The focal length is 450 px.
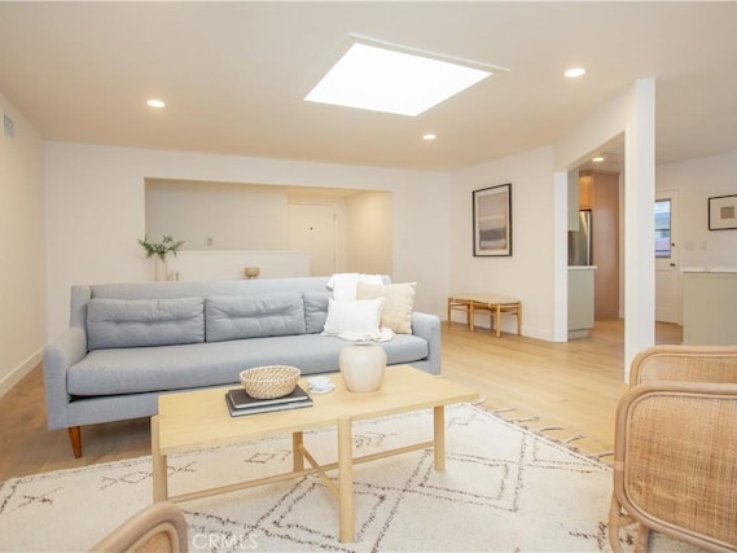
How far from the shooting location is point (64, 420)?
2.19 m

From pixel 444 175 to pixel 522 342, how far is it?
9.63 feet

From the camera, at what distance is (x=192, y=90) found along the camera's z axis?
3.36m

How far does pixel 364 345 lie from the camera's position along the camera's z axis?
1880mm

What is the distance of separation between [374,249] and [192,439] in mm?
5988

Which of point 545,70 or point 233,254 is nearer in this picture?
point 545,70

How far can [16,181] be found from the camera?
370 cm

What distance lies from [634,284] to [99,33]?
385 cm

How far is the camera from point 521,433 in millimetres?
2465

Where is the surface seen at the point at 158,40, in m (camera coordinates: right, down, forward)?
(-1.23, -1.38, 2.61)

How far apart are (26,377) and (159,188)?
3.30 metres

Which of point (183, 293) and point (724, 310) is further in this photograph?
point (724, 310)

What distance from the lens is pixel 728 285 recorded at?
4264 millimetres

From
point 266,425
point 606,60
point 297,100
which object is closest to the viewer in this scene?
point 266,425

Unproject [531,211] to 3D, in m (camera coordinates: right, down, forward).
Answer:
(2.01, -0.80, 5.52)

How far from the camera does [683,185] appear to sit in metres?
6.22

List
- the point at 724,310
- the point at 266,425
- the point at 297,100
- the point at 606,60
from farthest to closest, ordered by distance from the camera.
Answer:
the point at 724,310, the point at 297,100, the point at 606,60, the point at 266,425

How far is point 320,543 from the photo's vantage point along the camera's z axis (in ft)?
5.05

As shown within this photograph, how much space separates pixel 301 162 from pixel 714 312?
490 centimetres

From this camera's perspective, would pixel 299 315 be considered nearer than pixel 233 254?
Yes

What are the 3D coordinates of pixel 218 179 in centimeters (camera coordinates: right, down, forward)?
(-186, -120, 551)

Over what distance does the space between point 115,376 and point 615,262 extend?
23.4 feet

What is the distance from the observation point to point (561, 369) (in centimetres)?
393
